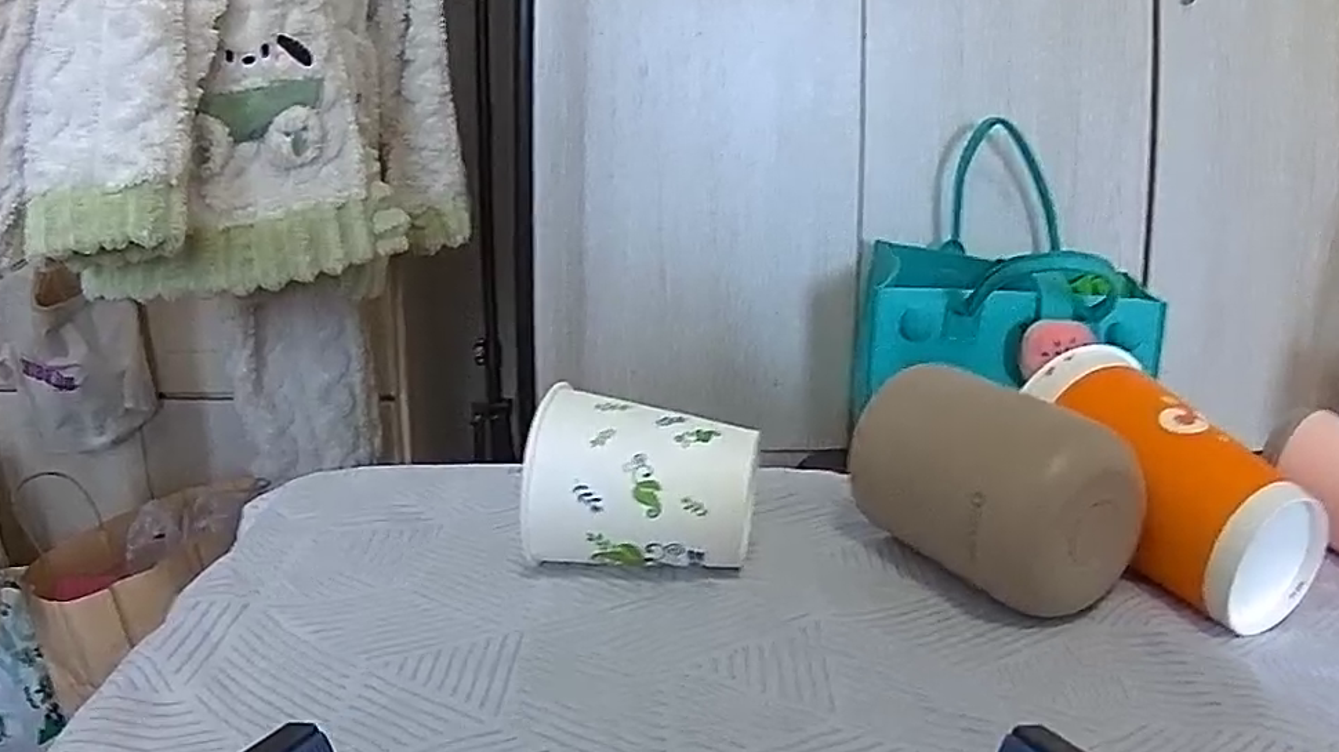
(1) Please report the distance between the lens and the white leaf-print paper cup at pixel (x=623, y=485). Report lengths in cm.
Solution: Depth: 37.0 cm.
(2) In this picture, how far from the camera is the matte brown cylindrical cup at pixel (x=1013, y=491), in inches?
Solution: Roughly 13.5 in.
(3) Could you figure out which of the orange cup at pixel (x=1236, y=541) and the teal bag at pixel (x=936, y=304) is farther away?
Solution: It's the teal bag.
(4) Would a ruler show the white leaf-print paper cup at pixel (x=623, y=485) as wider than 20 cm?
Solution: no
